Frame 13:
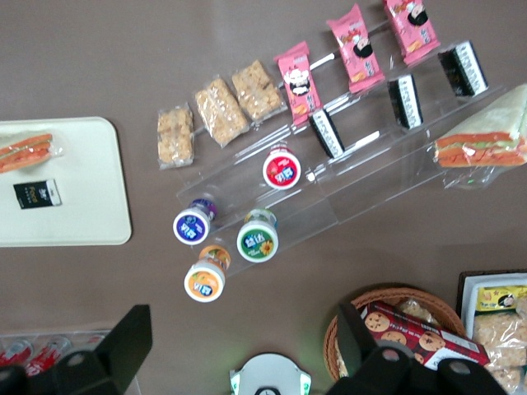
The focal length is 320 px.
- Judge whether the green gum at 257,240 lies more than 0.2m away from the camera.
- yes
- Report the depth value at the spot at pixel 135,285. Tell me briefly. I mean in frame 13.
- Close to 0.71m.
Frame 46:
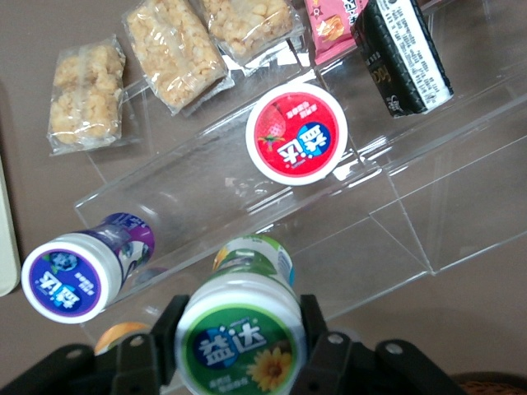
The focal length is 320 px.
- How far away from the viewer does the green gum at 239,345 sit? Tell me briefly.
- The green gum at 239,345 sits about 0.12m away.
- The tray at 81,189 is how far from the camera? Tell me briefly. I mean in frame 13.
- The tray at 81,189 sits about 0.66m away.
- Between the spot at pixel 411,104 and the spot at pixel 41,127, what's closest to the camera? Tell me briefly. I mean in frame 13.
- The spot at pixel 411,104, it seems.
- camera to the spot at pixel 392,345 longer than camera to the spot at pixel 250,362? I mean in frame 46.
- no
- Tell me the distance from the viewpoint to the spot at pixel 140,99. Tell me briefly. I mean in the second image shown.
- It's 0.33m away.
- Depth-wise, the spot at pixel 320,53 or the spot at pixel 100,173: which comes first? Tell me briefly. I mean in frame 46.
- the spot at pixel 320,53
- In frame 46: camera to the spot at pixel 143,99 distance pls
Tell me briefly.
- That's 0.33m.
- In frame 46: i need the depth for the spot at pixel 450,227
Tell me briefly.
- Looks like 0.34m.
